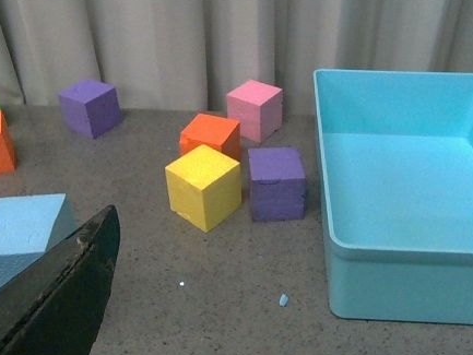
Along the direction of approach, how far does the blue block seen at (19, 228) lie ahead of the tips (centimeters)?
~17.2 centimetres.
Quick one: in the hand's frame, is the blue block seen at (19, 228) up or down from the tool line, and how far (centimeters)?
17.2 centimetres down.
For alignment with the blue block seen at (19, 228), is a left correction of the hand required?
Yes.
